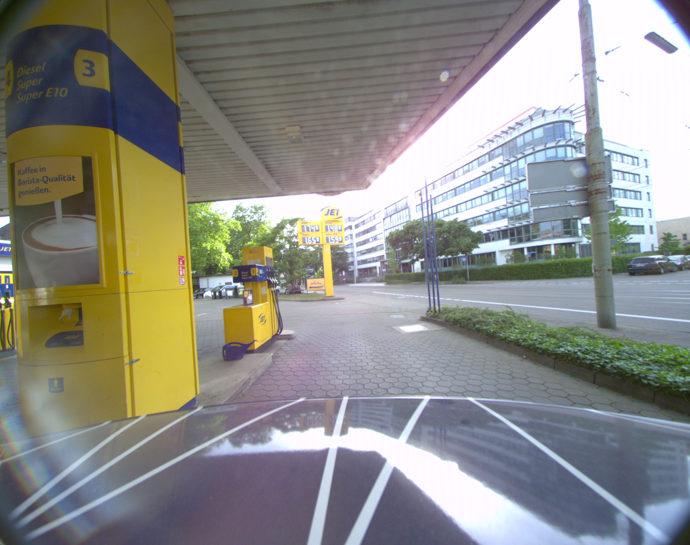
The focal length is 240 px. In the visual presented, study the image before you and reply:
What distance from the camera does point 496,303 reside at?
12.6m

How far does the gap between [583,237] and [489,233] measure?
12407mm

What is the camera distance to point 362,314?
37.6 feet

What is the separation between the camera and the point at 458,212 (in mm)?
43561

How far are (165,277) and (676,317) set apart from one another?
12.9 meters

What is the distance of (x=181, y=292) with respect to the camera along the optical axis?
8.81ft

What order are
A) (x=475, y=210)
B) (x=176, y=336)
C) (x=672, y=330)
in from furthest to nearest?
(x=475, y=210) → (x=672, y=330) → (x=176, y=336)

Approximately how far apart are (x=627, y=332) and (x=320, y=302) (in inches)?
613

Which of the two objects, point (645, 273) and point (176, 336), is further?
point (645, 273)

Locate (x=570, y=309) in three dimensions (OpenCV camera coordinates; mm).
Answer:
(8950, 1370, 9693)

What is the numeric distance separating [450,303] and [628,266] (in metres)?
20.7

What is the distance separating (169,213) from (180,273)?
25.3 inches

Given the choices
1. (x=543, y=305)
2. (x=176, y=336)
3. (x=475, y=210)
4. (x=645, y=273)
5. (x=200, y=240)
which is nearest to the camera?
(x=176, y=336)

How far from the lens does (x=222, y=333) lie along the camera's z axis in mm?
4626

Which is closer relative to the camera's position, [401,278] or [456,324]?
[456,324]

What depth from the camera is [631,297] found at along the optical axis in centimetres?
1133

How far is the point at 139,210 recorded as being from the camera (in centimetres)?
221

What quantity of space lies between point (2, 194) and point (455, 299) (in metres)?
16.6

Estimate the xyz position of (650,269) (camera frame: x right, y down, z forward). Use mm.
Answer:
(25865, -501, 20586)

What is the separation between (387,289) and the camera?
1152 inches

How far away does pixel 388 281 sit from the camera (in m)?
43.4

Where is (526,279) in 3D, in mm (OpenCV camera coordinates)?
(19348, 443, 26064)

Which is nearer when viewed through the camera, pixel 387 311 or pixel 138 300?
pixel 138 300
